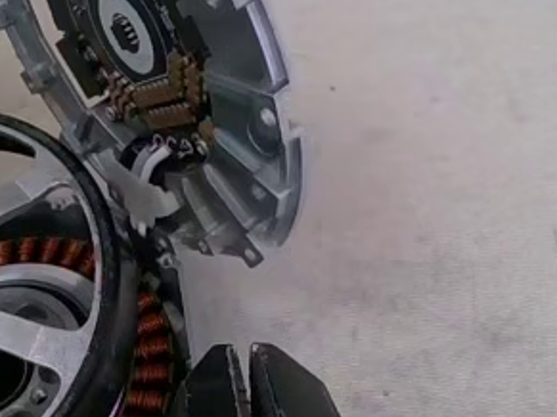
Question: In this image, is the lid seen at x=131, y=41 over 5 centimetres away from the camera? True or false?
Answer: True.

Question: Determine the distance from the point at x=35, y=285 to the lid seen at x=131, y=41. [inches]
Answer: 2.0

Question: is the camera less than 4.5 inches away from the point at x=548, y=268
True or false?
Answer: False.

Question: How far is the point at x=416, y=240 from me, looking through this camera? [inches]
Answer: 6.8

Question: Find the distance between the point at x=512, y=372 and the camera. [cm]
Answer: 15.1

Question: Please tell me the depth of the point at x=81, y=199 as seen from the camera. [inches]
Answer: 5.4

